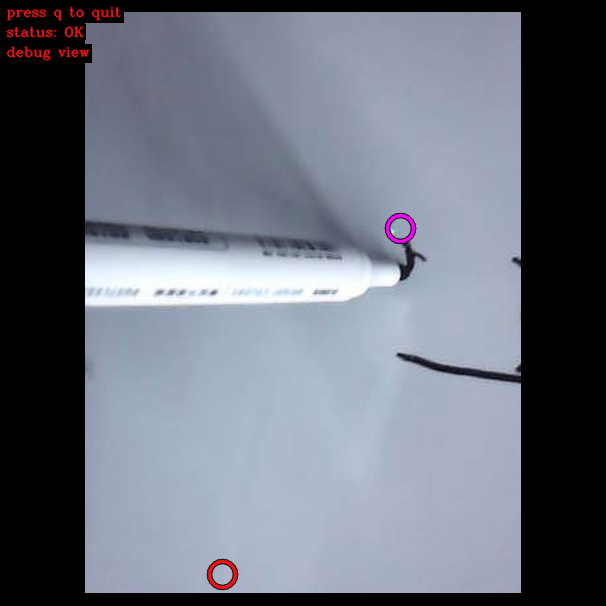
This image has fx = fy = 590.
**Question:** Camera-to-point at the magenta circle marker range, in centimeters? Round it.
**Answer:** The depth is 17 cm.

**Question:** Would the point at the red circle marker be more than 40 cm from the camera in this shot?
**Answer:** nope

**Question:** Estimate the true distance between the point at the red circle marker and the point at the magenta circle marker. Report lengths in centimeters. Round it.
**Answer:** Straight line: 10 cm.

